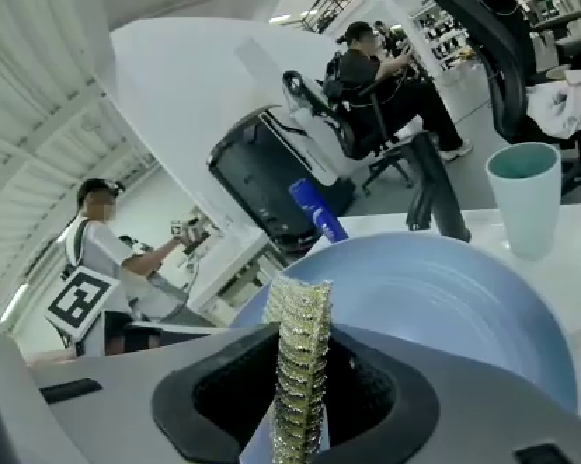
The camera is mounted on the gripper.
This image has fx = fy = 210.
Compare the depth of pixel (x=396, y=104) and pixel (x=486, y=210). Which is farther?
I think pixel (x=396, y=104).

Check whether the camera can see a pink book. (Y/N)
N

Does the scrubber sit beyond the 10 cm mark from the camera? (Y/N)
N

